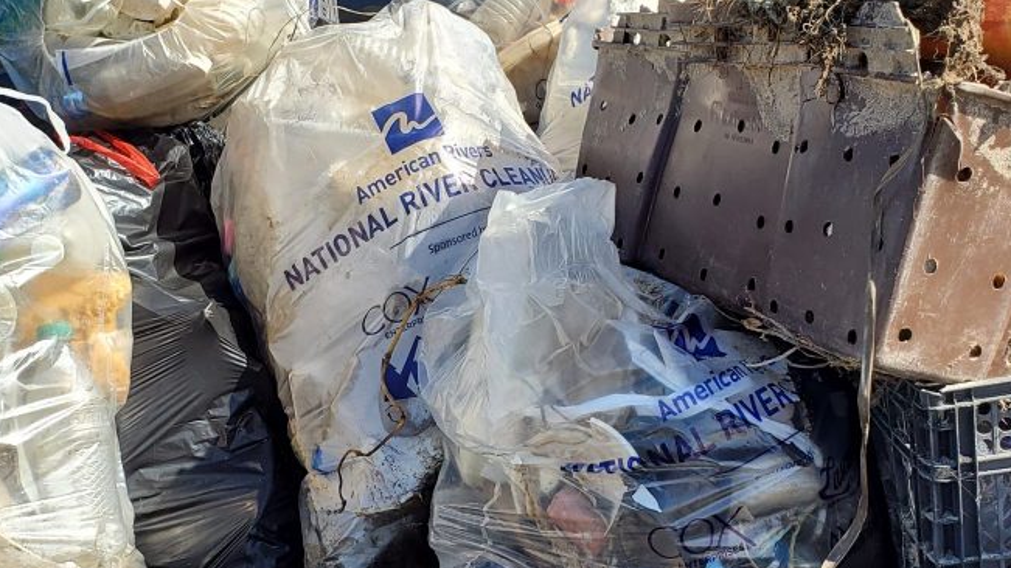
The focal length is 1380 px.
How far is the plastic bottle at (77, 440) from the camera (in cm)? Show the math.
Endpoints: (44, 341), (84, 566)
Physical span ≈ 31.5 cm
Span in the image = √((84 - 44)² + (566 - 341)²) = 229 px
Depth = focal length × physical span / span in the image = 1380 × 31.5 / 229 = 189.8 cm
